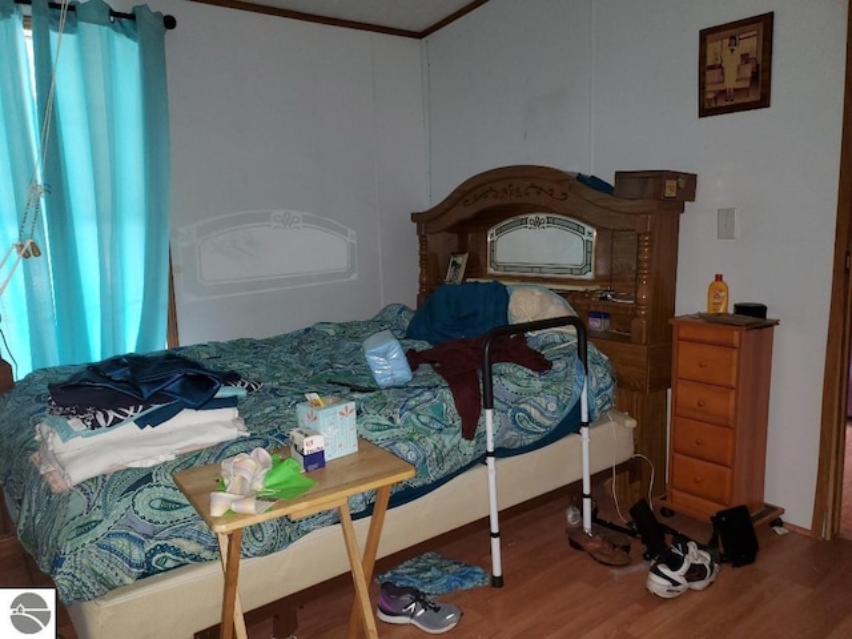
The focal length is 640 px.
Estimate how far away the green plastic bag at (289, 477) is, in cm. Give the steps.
Edges: (262, 482), (315, 483)
Actual span ≈ 11.7 cm
Span in pixels = √((315 - 262)² + (483 - 482)²) = 53 px
Distance from the camera = focal length × actual span / span in pixels = 640 × 11.7 / 53 = 141.3 cm
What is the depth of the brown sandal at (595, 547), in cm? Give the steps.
Edges: (567, 536), (631, 557)
Actual span ≈ 25.9 cm
Span in pixels = √((631 - 567)² + (557 - 536)²) = 67 px
Distance from the camera = focal length × actual span / span in pixels = 640 × 25.9 / 67 = 247.4 cm
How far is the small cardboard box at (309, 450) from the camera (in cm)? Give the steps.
Edges: (307, 429), (307, 472)
Actual span ≈ 10.3 cm
Span in pixels = 472 - 429 = 43 px
Distance from the camera = focal length × actual span / span in pixels = 640 × 10.3 / 43 = 153.3 cm
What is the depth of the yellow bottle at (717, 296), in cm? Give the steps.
Edges: (719, 273), (717, 314)
Actual span ≈ 17.6 cm
Span in pixels = √((719 - 717)² + (314 - 273)²) = 41 px
Distance from the camera = focal length × actual span / span in pixels = 640 × 17.6 / 41 = 274.7 cm
